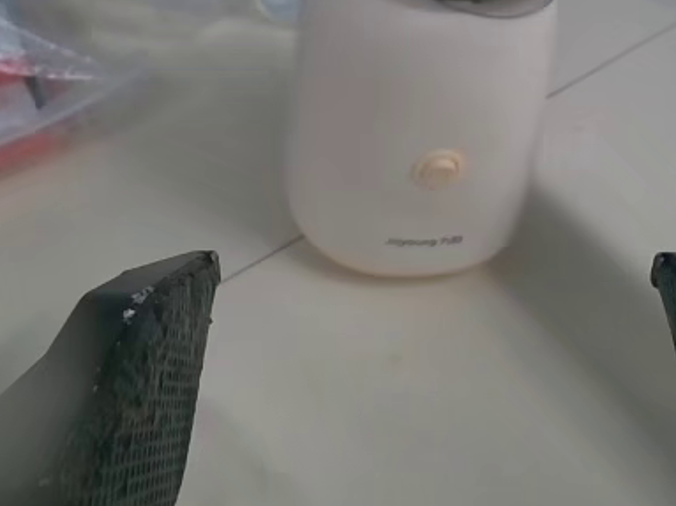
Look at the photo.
### Which of point (x=279, y=293) and point (x=119, y=494) is the camera farther from?
point (x=279, y=293)

### Which of point (x=364, y=97) and point (x=173, y=408) is the camera farther from?
point (x=364, y=97)

### Which of point (x=175, y=30) and point (x=332, y=226) is the camera farther from?
point (x=175, y=30)

### Kindly provide the distance between point (x=232, y=247) and point (x=119, y=494). I need it in millimeters.
327

### Point (x=232, y=247) is how far from the camera in millimeters?
388

### In three-dimensional space, how far apart are point (x=173, y=408) and point (x=175, y=30) in millimeters?
460

